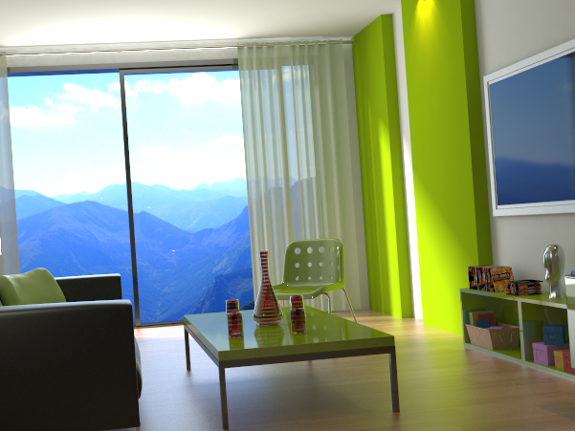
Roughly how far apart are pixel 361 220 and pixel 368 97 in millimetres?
1194

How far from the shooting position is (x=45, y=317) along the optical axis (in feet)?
10.4

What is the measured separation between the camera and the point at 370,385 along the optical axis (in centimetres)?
454

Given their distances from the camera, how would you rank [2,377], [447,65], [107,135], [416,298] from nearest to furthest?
[2,377] → [447,65] → [416,298] → [107,135]

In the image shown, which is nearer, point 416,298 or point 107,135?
point 416,298

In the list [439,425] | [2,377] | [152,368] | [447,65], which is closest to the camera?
[2,377]

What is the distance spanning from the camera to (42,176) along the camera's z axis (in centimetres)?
1351

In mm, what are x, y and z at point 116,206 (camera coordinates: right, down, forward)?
(-2831, -143, 13861)

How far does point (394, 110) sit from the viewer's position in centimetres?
743

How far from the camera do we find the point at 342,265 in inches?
237

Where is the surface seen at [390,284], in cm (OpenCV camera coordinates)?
(91, 61, 763)

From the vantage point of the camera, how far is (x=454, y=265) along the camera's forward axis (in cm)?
623

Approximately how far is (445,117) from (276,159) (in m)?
2.17

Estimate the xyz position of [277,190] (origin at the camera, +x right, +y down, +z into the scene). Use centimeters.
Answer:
(-9, -23, 799)

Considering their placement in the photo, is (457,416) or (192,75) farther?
(192,75)

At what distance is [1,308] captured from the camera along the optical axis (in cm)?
322

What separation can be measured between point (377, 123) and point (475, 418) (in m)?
4.35

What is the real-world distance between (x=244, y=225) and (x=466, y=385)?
9869 millimetres

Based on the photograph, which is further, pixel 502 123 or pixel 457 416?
pixel 502 123

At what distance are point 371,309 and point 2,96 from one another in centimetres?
397

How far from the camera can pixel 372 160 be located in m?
7.90

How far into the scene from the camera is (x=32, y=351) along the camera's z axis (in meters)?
3.14

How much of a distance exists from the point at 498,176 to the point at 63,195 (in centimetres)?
943
